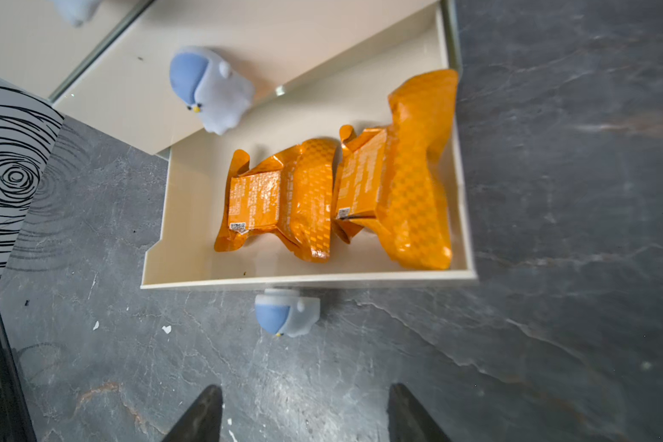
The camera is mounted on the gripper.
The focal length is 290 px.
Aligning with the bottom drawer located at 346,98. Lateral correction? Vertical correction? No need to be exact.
2 cm to the right, then 8 cm up
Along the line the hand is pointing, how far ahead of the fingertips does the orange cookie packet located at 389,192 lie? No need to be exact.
4 cm
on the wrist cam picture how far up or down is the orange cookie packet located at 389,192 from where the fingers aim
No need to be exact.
5 cm up
